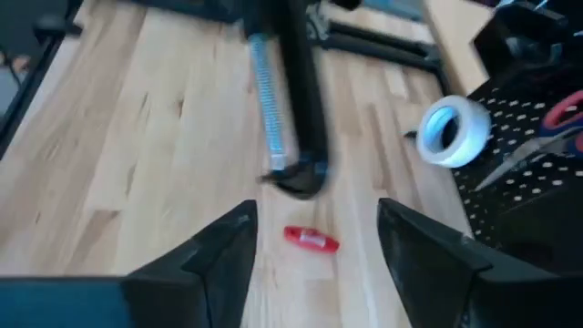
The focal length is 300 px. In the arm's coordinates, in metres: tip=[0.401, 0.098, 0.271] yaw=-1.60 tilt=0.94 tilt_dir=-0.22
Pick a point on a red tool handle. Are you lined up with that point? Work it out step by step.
Red tool handle: at (306, 237)
Going straight down, the gripper lands at: (238, 303)
Offset right in the image ≈ 0.080 m
Offset up in the image ≈ 0.081 m
Image right, in the arm's axes = (cos(yaw), sin(yaw)) = (cos(-1.60), sin(-1.60)) = (-0.029, -1.000)
Image up, in the arm's axes = (-sin(yaw), cos(yaw)) = (1.000, -0.029)
Move = offset right × image right + offset up × image up = 0.080 × (-0.029, -1.000) + 0.081 × (1.000, -0.029) = (0.079, -0.082) m
New position = tip + move = (0.401, 0.098) + (0.079, -0.082) = (0.480, 0.016) m
Length of the move = √(0.079² + (-0.082)²) = 0.114 m
Lined up (within 0.02 m)? 0.114 ≥ 0.02, so no
